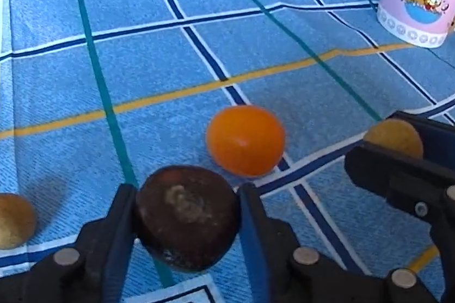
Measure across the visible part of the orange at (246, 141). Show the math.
True span ≈ 3.9 cm
Edges: (206, 141), (285, 141)
Span in the image = 285 − 206 = 79 px
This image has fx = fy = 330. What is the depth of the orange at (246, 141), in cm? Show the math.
Depth = focal length × true span / span in the image = 330 × 3.9 / 79 = 16.3 cm
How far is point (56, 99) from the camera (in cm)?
20.2
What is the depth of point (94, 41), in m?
0.243
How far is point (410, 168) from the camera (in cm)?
9.4
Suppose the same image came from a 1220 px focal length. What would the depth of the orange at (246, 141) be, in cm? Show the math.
Depth = focal length × true span / span in the image = 1220 × 3.9 / 79 = 60.2 cm
